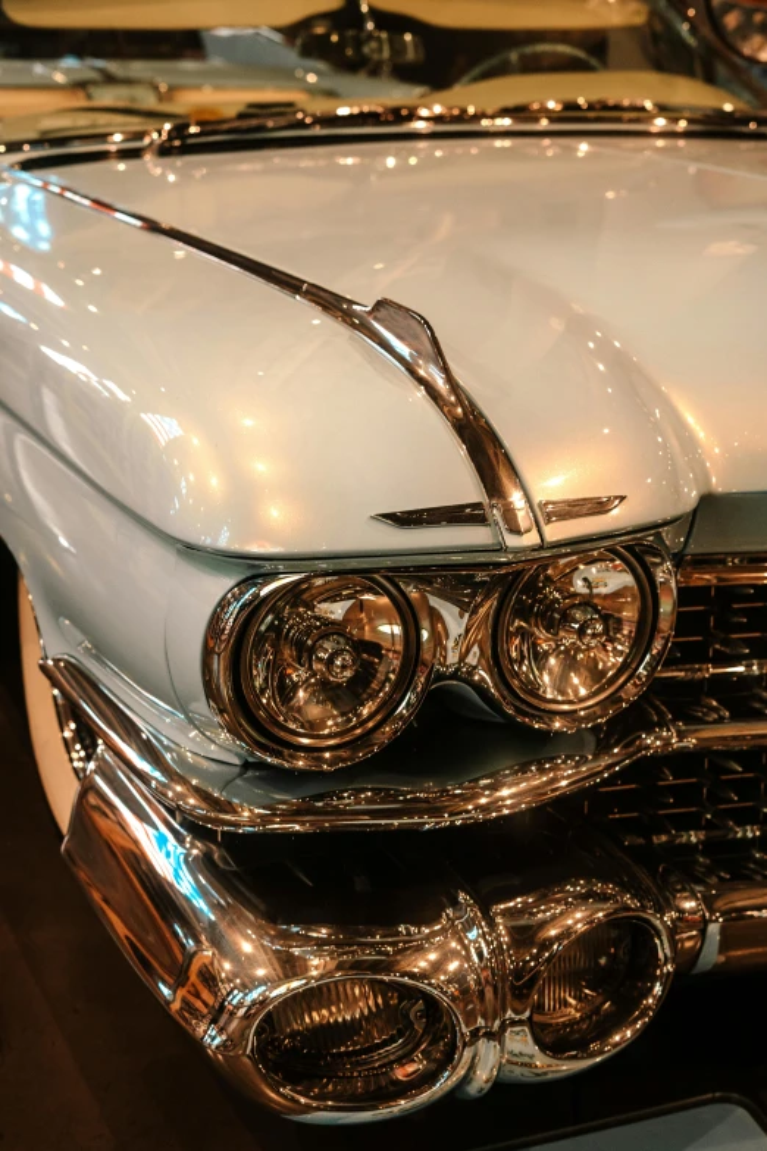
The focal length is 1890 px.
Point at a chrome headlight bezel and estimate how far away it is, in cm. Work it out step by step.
Location: (434, 650)
Edge pixels: (204, 685), (672, 610)
Span in pixels = √((672 - 204)² + (685 - 610)²) = 474 px
Actual span ≈ 39.6 cm
Depth = focal length · actual span / span in pixels = 1890 · 39.6 / 474 = 157.9 cm
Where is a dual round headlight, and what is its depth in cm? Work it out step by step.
Location: (431, 628)
Edge pixels: (206, 681), (669, 619)
Span in pixels = √((669 - 206)² + (681 - 619)²) = 467 px
Actual span ≈ 39.0 cm
Depth = focal length · actual span / span in pixels = 1890 · 39.0 / 467 = 157.8 cm
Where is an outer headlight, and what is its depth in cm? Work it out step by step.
Location: (316, 669)
Edge pixels: (210, 696), (425, 643)
Span in pixels = √((425 - 210)² + (696 - 643)²) = 221 px
Actual span ≈ 18.2 cm
Depth = focal length · actual span / span in pixels = 1890 · 18.2 / 221 = 155.6 cm
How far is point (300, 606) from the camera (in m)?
1.554
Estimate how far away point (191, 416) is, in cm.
157.3
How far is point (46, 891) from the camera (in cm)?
237.1
